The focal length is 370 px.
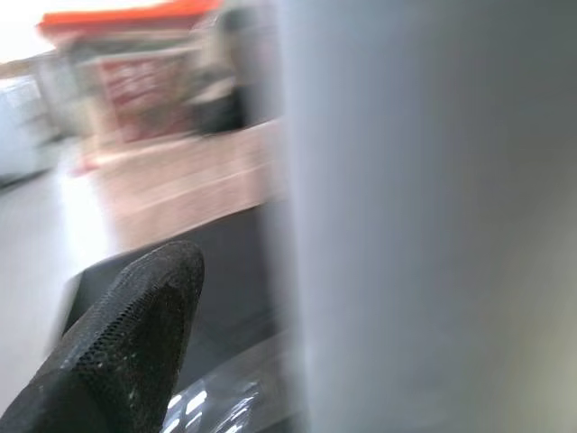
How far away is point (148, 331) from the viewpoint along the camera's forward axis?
68mm

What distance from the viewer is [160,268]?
78mm

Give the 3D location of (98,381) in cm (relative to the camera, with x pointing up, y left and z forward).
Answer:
(-2.7, 3.1, 5.8)

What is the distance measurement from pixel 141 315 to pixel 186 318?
0.040 ft

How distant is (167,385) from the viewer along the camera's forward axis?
0.069 m

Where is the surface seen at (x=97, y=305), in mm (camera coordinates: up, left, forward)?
(-19, 38, 72)

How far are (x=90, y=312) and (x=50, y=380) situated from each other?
0.050ft

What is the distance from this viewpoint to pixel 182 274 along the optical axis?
81 millimetres

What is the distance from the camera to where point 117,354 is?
0.201 ft

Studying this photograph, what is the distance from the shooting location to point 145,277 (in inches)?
2.92

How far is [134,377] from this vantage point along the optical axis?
0.063 m

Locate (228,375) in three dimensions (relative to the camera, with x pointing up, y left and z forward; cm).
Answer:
(-11.1, 4.1, 24.5)

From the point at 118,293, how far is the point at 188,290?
0.015 m

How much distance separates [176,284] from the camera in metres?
0.078

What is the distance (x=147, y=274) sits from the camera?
0.247 feet
